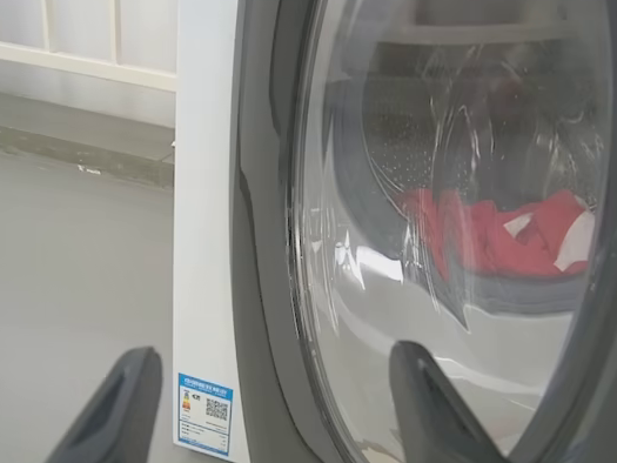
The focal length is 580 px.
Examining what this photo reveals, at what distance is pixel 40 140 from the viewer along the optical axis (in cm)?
119.3

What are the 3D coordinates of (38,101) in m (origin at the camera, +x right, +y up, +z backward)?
(-0.612, 0.292, -1.315)

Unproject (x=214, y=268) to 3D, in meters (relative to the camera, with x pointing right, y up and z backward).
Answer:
(-0.093, -0.038, -0.565)

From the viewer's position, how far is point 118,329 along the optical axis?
86.5 centimetres

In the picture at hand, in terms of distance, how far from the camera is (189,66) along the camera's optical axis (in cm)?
49.3

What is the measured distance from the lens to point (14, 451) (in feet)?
2.16

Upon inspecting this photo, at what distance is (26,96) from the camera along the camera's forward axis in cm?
131.4

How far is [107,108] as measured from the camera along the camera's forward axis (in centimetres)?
129.6

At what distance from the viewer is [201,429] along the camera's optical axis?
0.67 meters

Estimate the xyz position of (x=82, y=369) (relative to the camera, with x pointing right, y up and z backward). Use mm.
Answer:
(-320, -197, -785)

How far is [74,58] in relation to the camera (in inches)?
47.12

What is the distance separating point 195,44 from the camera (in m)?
0.48

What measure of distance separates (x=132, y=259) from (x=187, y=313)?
18.61 inches

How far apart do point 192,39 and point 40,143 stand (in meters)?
0.85
